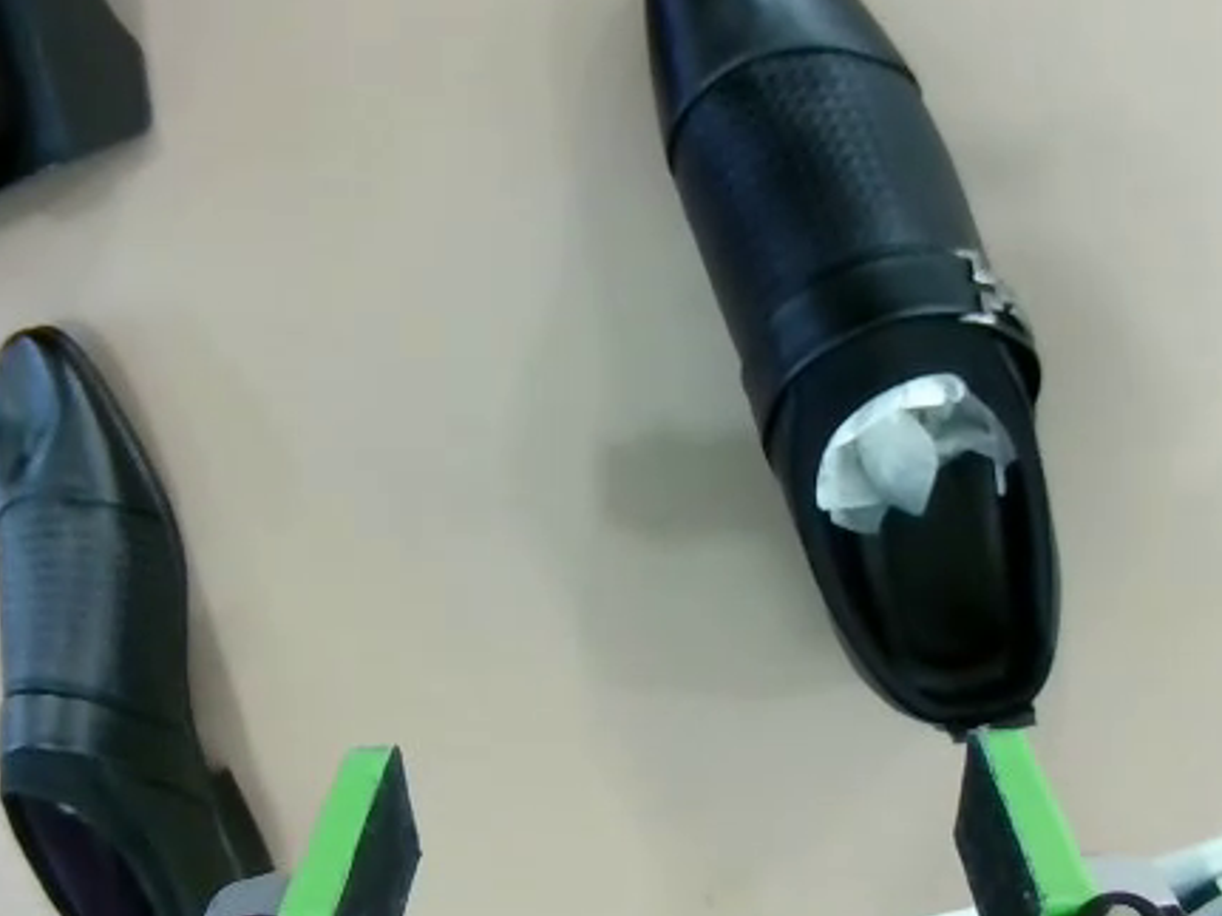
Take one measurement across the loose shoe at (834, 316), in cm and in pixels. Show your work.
Actual span ≈ 7.7 cm
Edges: (735, 349), (988, 266)
Span in the image = √((988 − 735)² + (349 − 266)²) = 266 px
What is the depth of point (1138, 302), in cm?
33.5
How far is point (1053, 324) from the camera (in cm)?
34.0
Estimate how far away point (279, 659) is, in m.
0.39
